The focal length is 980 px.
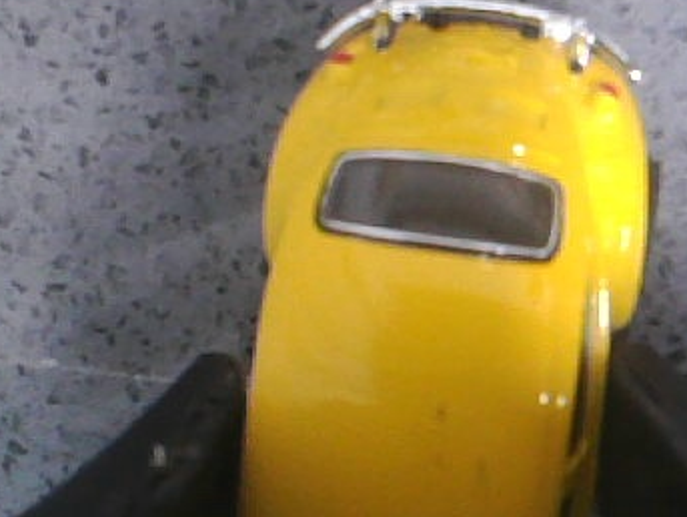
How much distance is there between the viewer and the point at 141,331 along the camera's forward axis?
149 mm

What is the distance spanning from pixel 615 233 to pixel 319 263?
3.2cm

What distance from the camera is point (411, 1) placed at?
0.121 m

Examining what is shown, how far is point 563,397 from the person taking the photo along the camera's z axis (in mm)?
94

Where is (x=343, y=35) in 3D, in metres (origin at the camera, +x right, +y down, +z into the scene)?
(0.000, -0.030, 0.133)

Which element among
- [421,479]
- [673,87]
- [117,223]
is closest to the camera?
[421,479]

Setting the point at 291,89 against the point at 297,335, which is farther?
the point at 291,89

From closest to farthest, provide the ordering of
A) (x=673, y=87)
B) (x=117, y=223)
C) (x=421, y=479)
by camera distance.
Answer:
1. (x=421, y=479)
2. (x=673, y=87)
3. (x=117, y=223)

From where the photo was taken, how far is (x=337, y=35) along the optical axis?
5.19 inches

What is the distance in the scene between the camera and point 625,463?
0.097 meters

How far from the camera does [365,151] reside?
10.5 centimetres

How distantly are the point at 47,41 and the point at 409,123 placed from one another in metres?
0.065

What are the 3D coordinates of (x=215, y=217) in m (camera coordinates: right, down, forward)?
(-0.018, -0.006, 0.143)

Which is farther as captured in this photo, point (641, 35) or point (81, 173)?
point (81, 173)

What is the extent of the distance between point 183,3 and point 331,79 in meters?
0.035

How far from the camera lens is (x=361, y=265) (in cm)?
9.9

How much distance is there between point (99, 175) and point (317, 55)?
3.7 cm

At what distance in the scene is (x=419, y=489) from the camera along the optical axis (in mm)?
94

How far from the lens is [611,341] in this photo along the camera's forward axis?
107mm

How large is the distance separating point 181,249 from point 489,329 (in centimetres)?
6.3

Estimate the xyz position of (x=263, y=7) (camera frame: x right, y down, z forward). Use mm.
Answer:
(-11, -35, 136)

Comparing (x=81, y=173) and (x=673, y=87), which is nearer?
(x=673, y=87)
